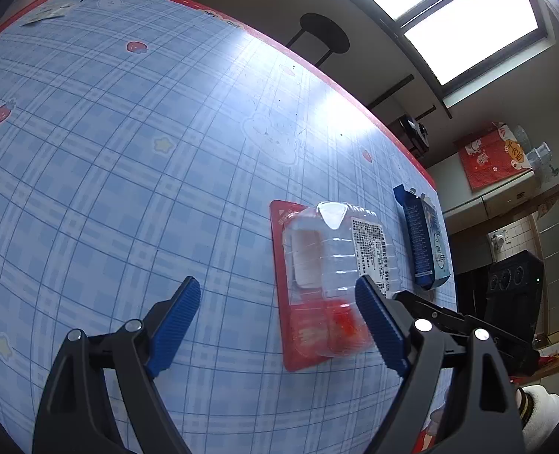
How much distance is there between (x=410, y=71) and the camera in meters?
0.947

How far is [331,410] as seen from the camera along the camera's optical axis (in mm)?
151

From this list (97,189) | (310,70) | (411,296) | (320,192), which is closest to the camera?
(97,189)

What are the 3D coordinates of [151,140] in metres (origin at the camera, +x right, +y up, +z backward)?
(-0.095, 0.063, -0.142)

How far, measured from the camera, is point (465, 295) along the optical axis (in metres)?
2.396

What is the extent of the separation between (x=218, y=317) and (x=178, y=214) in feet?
0.232

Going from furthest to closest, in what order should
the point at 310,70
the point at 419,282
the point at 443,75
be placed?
the point at 443,75, the point at 310,70, the point at 419,282

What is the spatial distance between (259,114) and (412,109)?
1.507m

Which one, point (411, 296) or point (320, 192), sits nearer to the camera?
point (411, 296)

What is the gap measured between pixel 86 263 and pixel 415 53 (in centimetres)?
165.8

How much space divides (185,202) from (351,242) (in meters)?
0.119

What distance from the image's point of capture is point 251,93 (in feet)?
0.735

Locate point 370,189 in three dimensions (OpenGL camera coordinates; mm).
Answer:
(127, 52, -300)

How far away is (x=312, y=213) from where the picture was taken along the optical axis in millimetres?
159

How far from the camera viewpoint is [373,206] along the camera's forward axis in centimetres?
28.9

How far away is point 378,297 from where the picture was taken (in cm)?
9.2

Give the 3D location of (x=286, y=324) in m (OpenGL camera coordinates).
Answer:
(0.005, -0.071, -0.158)

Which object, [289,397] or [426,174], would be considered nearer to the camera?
[289,397]

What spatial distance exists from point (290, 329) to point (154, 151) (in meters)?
0.163

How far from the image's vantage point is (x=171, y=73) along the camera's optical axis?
0.169m

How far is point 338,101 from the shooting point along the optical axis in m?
0.353

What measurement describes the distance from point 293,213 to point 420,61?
1565 millimetres

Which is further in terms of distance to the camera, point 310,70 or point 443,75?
point 443,75
